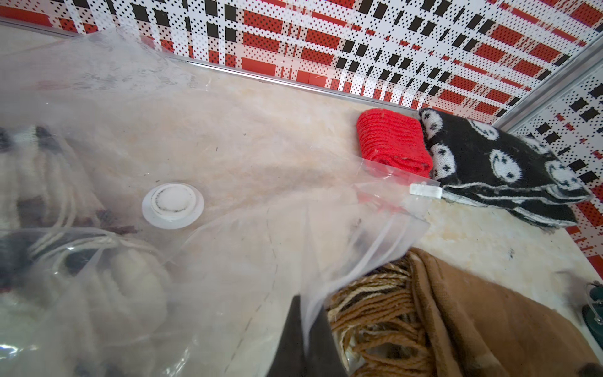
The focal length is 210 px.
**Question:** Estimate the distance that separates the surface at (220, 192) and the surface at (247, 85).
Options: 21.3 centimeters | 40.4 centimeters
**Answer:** 21.3 centimeters

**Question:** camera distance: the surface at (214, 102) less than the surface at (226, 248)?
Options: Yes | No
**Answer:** No

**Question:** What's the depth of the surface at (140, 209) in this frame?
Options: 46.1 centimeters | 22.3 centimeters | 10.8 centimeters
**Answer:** 22.3 centimeters

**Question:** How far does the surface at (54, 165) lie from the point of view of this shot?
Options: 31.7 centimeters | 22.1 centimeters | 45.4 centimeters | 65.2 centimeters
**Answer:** 22.1 centimeters

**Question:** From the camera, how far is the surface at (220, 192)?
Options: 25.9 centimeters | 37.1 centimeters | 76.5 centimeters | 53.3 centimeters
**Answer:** 25.9 centimeters

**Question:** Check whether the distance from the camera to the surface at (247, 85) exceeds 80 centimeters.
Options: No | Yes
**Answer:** No

